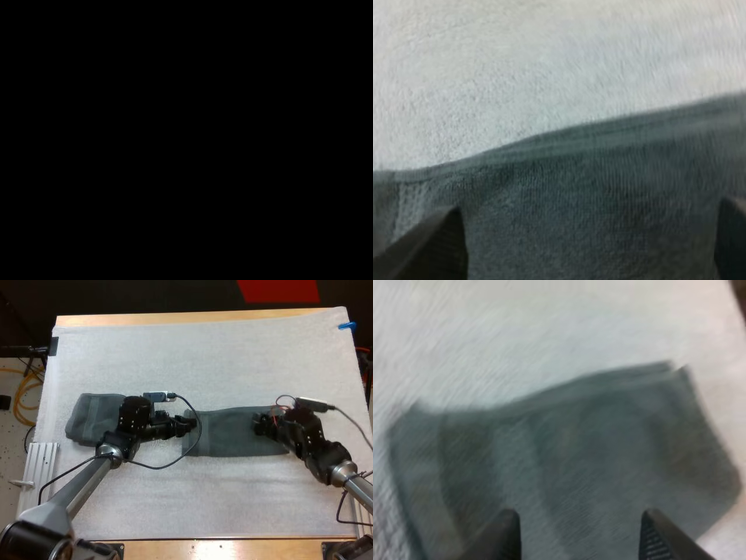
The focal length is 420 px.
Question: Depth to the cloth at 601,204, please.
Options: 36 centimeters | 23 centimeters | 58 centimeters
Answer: 23 centimeters

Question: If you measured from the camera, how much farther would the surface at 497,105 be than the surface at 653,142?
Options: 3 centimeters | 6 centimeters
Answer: 6 centimeters

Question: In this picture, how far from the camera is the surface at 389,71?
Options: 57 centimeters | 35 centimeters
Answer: 35 centimeters

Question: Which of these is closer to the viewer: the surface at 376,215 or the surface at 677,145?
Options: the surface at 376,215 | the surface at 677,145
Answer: the surface at 677,145

